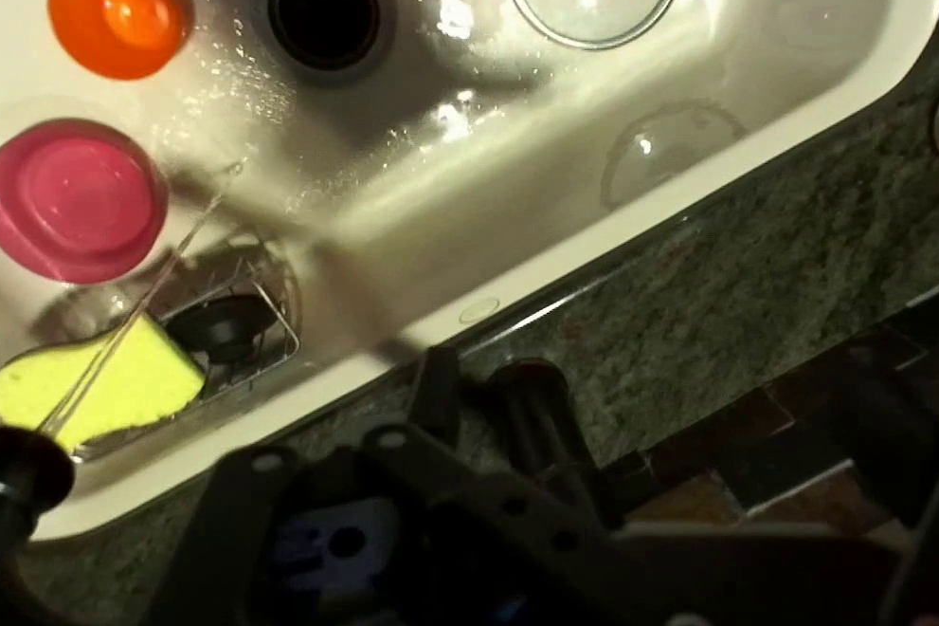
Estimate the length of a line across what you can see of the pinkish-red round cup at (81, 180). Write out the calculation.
Physical size ≈ 12.7 cm
Edge pixels: (34, 273), (109, 127)
Size in pixels = √((109 - 34)² + (273 - 127)²) = 164 px
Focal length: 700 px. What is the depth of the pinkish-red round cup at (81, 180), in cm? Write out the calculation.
Depth = focal length · physical size / size in pixels = 700 · 12.7 / 164 = 54.2 cm
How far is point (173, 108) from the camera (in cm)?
55.9
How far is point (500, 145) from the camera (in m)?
0.61
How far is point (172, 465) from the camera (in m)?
0.47
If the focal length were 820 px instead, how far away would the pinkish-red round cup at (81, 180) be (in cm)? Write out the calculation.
Depth = focal length · physical size / size in pixels = 820 · 12.7 / 164 = 63.5 cm
